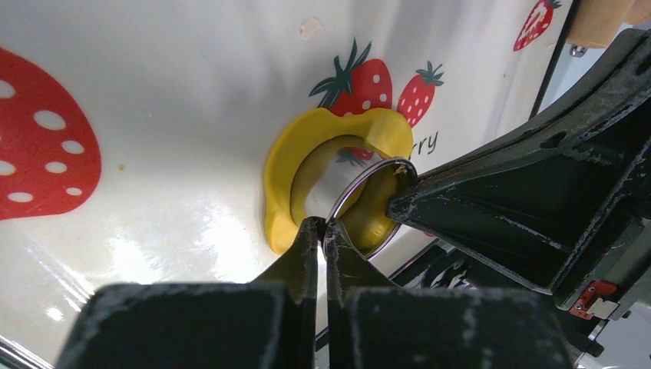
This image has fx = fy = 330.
Could you estimate how far pixel (137, 57) is from the camera? Roughly is fine.
4in
Could you estimate how far pixel (209, 157) is from the camera? Roughly is fine.
5in
Could you estimate how far pixel (114, 124) is from the camera? Roughly is fine.
4in
Could you estimate how far pixel (408, 182) is from the camera? Roughly is fine.
6in
Could you estimate how far pixel (291, 277) is from the camera? Roughly is fine.
3in
Could you estimate how far pixel (420, 247) is from the camera? Roughly is fine.
12in
the depth at pixel (217, 40)? Roughly is fine.
4in
